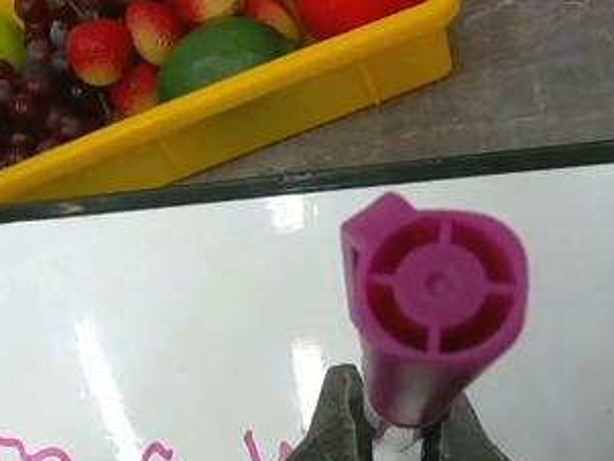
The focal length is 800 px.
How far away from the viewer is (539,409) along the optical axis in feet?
0.623

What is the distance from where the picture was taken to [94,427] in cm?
24.3

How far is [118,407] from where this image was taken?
24.0 centimetres

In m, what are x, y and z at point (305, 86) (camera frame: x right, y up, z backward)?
(0.001, 0.081, -0.462)

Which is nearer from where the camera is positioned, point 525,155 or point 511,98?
point 525,155

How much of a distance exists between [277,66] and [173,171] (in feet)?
0.336

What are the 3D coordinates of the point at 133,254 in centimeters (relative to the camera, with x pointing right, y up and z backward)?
(-4.9, -0.7, -23.5)

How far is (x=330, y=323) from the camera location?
21.2cm

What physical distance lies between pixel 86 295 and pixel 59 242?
17 mm

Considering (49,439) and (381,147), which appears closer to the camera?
(49,439)

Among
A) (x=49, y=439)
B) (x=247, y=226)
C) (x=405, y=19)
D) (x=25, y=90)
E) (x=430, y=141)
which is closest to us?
(x=247, y=226)

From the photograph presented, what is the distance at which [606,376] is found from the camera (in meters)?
0.184

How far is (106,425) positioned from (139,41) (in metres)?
0.329

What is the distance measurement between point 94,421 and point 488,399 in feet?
0.393

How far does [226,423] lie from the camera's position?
22.6 centimetres

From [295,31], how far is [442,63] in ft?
0.337

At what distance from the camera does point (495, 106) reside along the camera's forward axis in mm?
460

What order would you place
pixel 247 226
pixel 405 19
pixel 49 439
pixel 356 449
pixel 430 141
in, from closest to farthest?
pixel 356 449 → pixel 247 226 → pixel 49 439 → pixel 405 19 → pixel 430 141

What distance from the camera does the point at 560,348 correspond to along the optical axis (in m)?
0.188

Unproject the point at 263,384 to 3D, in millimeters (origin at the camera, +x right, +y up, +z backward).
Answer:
(-12, -43, -221)

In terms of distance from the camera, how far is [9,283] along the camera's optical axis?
25.3 centimetres

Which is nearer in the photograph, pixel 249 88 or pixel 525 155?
pixel 525 155

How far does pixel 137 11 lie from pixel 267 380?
1.179 feet
